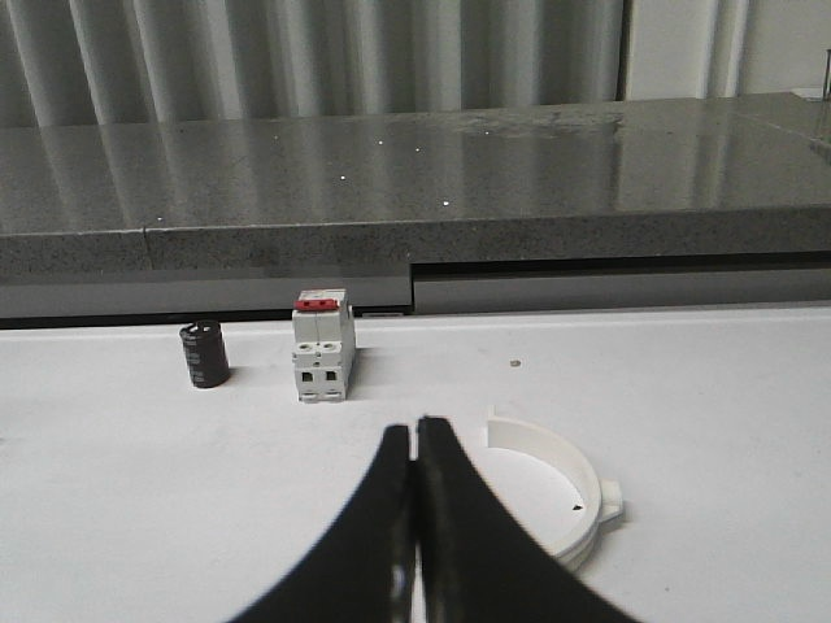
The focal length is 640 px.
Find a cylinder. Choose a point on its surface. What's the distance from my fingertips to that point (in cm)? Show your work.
Where the fingertips would meet: at (427, 471), depth ~ 11.7 cm
Cylinder: at (205, 353), depth ~ 48.9 cm
Forward = object depth - fingertip depth = 48.9 - 11.7 = 37.2 cm
Right of the fingertips ~ -16.0 cm
Down from the fingertips ~ 1.2 cm
Distance = sqrt(forward**2 + right**2 + down**2) = sqrt(37.2**2 + (-16.0)**2 + 1.2**2) = 40.5 cm
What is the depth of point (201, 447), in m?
0.435
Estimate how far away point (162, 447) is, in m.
0.438
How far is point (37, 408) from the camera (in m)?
0.490
